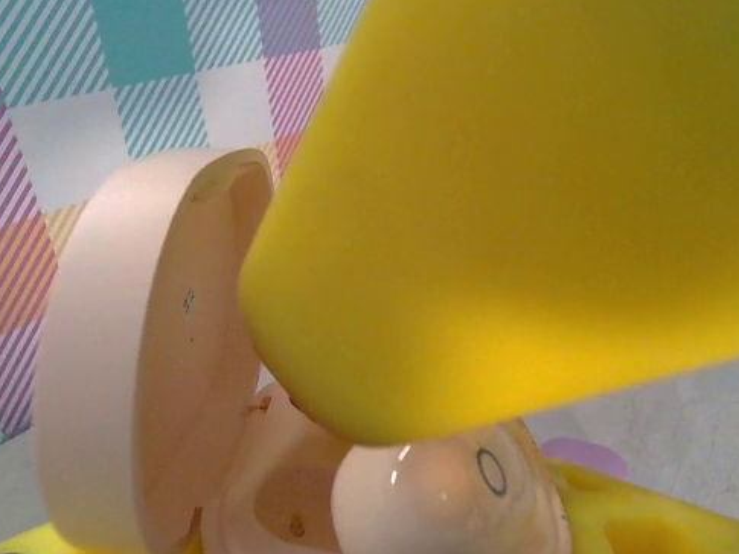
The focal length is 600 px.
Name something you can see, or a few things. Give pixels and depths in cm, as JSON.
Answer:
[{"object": "pink charging case", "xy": [285, 499], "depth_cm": 6.8}]

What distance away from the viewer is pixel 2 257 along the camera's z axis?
19.21 inches

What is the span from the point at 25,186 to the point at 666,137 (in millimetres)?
551

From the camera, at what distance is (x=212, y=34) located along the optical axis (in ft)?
1.919

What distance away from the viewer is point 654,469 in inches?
16.95

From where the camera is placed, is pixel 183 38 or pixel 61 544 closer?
pixel 61 544

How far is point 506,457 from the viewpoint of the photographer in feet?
0.218

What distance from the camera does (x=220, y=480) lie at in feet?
0.231

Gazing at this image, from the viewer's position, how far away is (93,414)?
0.157ft

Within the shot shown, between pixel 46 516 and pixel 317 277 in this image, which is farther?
pixel 46 516

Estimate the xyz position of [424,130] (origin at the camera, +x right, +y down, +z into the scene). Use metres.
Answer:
(0.003, -0.007, 0.030)

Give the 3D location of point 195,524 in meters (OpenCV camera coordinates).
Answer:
(-0.019, 0.027, 0.066)

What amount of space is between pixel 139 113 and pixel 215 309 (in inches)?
20.67

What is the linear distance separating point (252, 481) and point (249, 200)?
38 millimetres

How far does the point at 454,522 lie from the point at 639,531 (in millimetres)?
26

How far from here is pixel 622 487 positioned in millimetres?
74

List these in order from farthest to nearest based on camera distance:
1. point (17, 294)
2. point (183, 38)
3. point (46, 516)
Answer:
point (183, 38) > point (17, 294) > point (46, 516)

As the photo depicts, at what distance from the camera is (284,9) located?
64.4 centimetres
